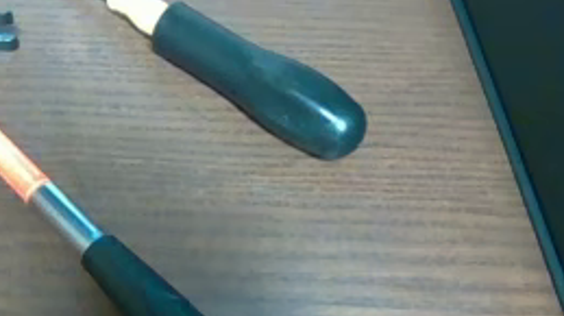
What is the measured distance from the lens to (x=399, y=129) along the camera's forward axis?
0.806 ft

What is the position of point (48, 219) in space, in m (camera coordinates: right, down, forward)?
(-0.067, 0.017, 0.196)

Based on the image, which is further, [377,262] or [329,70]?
[329,70]

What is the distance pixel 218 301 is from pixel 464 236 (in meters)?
0.08

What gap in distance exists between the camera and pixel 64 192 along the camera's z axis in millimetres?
207

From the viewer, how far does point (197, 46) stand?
0.23m

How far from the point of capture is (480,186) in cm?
23.8

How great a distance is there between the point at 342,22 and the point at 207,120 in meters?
0.07

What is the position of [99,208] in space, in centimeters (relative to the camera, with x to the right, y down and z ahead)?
(-5.5, 1.5, 20.6)

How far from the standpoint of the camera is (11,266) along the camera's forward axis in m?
0.19

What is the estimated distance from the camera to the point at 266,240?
21.0 cm

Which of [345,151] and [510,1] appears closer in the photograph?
[345,151]

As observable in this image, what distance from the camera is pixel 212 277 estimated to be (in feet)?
0.66

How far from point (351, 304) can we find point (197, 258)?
0.05m

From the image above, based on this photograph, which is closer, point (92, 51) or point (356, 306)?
point (356, 306)

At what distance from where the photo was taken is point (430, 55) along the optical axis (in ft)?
0.88

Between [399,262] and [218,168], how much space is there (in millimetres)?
62

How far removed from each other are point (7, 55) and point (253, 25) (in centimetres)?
8.7

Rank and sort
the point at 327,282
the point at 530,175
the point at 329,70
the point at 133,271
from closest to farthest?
the point at 133,271
the point at 327,282
the point at 530,175
the point at 329,70

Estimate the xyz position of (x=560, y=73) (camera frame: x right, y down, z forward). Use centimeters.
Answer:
(7.9, -2.3, 22.1)

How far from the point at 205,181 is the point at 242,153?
0.02m

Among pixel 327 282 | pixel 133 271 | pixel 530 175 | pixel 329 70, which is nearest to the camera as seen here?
pixel 133 271

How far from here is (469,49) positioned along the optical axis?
0.27 meters
